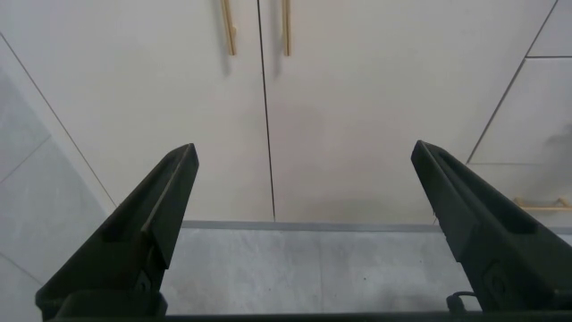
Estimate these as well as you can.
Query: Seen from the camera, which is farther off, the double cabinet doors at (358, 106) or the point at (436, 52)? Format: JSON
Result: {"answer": "double cabinet doors at (358, 106)"}
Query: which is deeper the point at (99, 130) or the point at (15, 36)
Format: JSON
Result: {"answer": "point at (99, 130)"}
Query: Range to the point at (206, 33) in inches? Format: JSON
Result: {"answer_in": 17.3}
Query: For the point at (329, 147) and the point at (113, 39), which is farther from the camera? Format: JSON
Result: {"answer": "point at (329, 147)"}
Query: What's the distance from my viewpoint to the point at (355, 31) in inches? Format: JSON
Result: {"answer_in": 16.9}
